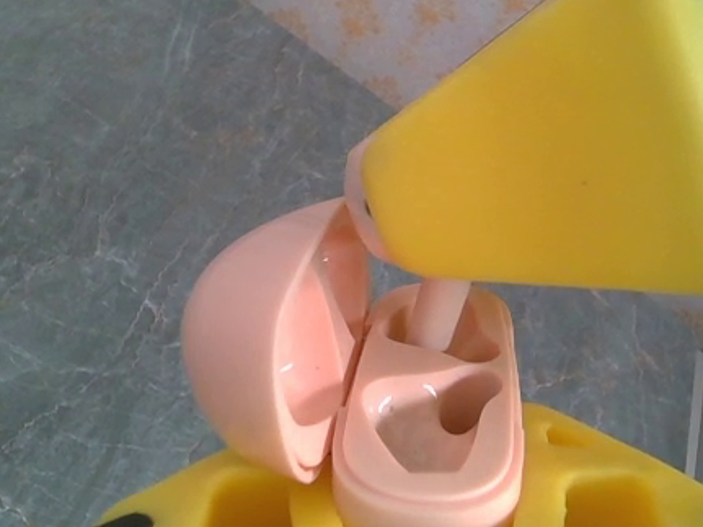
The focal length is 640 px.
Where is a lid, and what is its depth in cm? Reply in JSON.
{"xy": [273, 322], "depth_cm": 6.0}
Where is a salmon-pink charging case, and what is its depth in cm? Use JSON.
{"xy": [302, 374], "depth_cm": 6.8}
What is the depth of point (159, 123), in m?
0.489
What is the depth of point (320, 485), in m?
0.067
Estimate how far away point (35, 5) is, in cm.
52.1
